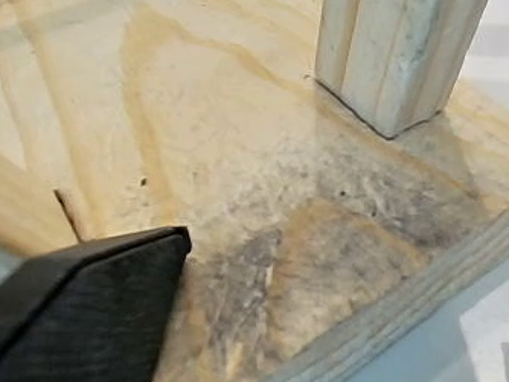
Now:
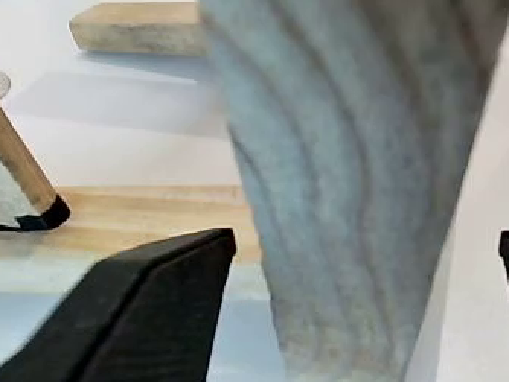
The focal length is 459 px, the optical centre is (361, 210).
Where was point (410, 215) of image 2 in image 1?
moved
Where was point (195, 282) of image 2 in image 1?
on the gripper
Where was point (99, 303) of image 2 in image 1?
on the gripper
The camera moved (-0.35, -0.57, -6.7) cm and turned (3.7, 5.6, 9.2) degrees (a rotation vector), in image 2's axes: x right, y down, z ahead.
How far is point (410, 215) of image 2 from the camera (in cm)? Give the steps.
Same point in image 1: it moved, so can't triangulate
Estimated depth: about 7.5 cm
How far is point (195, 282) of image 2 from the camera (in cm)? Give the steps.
Same point in image 1: it moves with the camera, so can't triangulate
Estimated depth: about 8.2 cm
